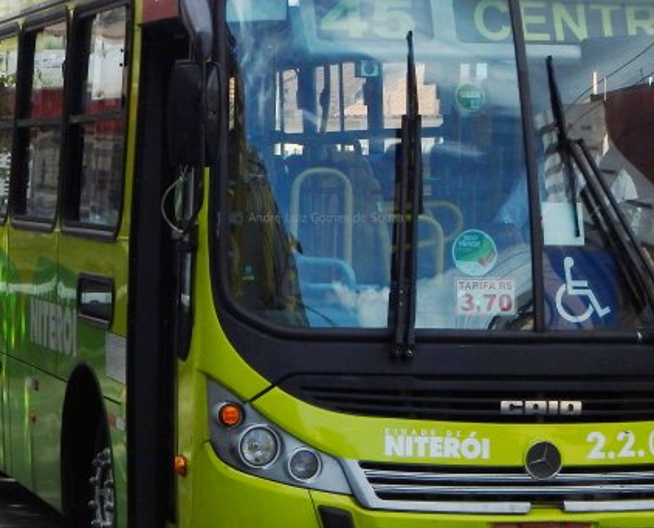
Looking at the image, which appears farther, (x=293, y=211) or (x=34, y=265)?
(x=34, y=265)

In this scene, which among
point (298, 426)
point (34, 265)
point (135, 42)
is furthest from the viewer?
point (34, 265)

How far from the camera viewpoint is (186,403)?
7.58m

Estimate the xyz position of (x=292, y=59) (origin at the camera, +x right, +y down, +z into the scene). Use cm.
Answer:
(-13, -74, 746)

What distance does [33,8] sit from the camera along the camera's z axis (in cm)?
1081

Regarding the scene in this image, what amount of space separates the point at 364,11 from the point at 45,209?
3058 millimetres

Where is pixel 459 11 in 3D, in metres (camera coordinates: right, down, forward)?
(0.49, -0.93, 7.57)

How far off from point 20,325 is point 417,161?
12.4 ft

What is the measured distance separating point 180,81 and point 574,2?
1.53 m

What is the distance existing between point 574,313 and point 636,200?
1.65 ft

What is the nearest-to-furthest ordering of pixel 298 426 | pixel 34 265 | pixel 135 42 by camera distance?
pixel 298 426 → pixel 135 42 → pixel 34 265

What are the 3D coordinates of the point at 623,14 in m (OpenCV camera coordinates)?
(1.12, -0.94, 7.77)

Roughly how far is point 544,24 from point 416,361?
1381 mm

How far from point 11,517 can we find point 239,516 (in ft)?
16.0

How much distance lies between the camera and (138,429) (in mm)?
8334

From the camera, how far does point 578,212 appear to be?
745 centimetres

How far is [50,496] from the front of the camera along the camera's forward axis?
10.00 m

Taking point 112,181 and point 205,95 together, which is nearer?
point 205,95

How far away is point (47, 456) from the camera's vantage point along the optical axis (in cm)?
999

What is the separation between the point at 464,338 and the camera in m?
7.29

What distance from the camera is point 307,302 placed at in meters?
7.34

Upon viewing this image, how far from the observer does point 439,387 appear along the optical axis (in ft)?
23.7

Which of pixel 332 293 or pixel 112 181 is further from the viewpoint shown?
pixel 112 181
